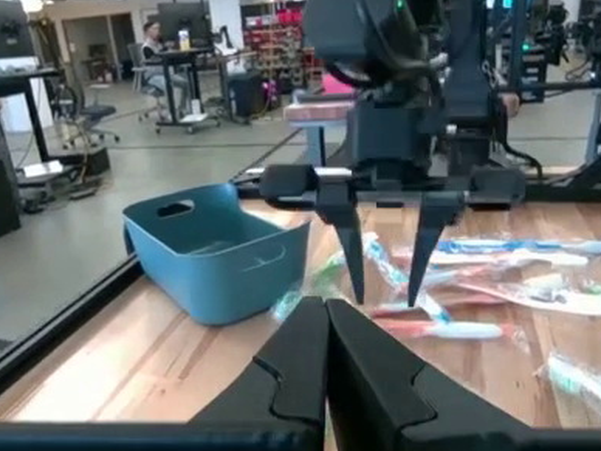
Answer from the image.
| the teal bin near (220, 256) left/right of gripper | left |
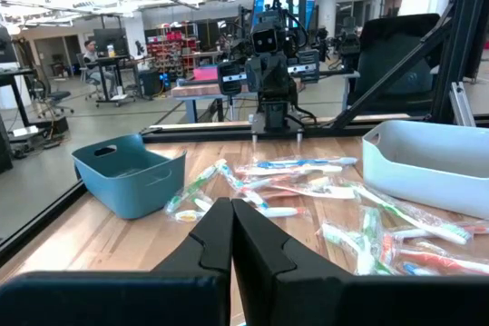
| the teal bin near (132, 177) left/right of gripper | left |
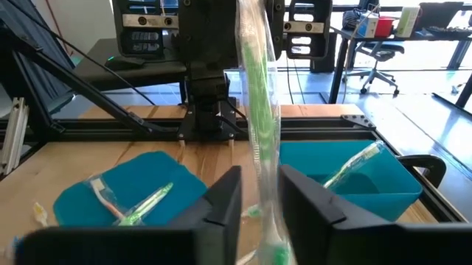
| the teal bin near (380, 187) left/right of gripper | right |
